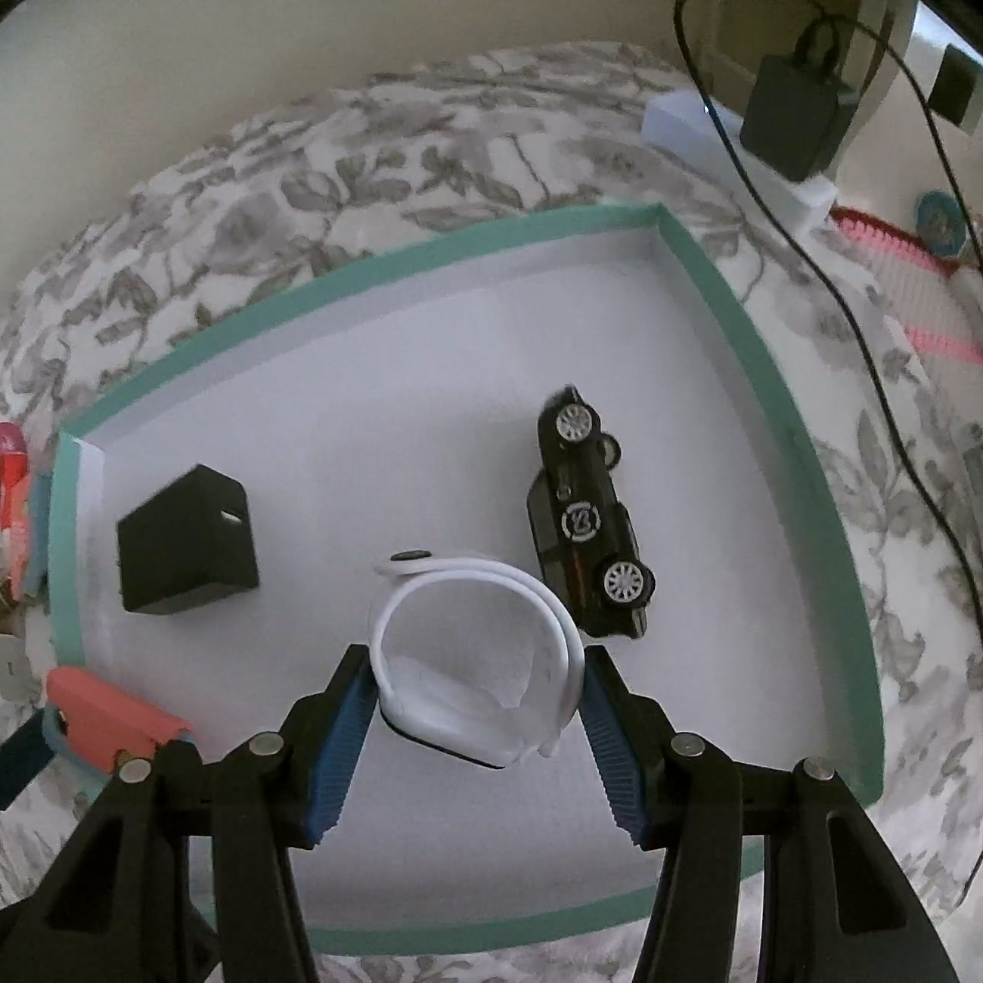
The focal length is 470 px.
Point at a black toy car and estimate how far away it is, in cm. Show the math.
Position in the image: (582, 530)
Endpoints: (552, 397), (613, 634)
Span in the image = √((613 - 552)² + (634 - 397)²) = 245 px
Actual span ≈ 6.6 cm
Depth = focal length × actual span / span in the image = 470 × 6.6 / 245 = 12.7 cm
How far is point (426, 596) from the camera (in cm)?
14.9
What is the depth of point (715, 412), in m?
0.148
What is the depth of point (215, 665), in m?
0.154
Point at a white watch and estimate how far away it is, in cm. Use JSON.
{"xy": [426, 705], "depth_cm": 10.9}
